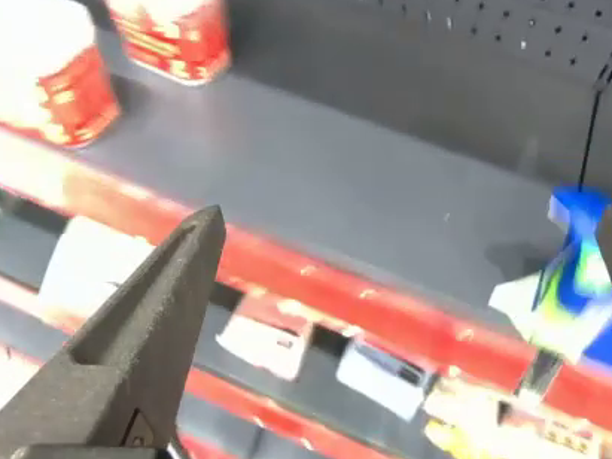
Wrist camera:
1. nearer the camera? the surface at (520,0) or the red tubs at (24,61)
The red tubs at (24,61).
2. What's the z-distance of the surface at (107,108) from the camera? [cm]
Approximately 39.2 centimeters.
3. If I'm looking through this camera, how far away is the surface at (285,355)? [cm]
Approximately 68.0 centimeters.
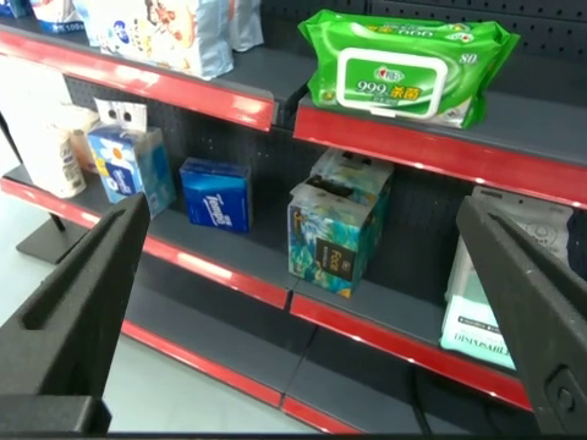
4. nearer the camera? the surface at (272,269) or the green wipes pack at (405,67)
The green wipes pack at (405,67).
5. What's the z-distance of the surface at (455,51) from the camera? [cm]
Approximately 41.4 centimeters.
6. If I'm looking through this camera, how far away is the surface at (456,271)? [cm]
Approximately 74.2 centimeters.
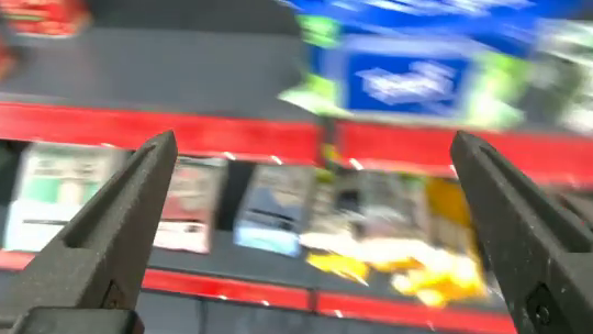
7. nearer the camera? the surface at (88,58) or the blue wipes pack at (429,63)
The blue wipes pack at (429,63).
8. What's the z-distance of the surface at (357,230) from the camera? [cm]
Approximately 68.4 centimeters.
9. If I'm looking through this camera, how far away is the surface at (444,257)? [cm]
Approximately 62.3 centimeters.
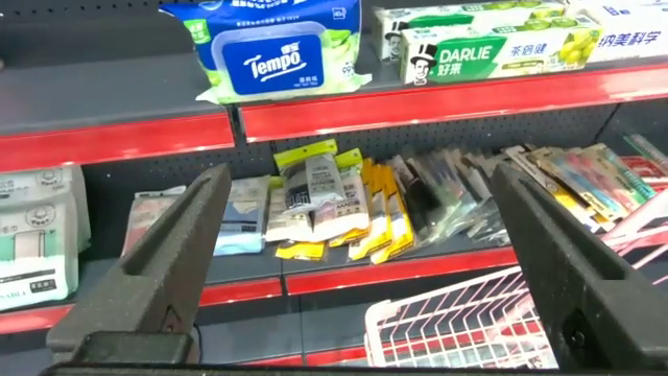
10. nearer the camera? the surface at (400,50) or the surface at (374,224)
The surface at (400,50).
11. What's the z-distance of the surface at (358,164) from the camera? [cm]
Approximately 80.8 centimeters.
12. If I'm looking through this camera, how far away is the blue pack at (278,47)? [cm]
Approximately 33.8 centimeters.
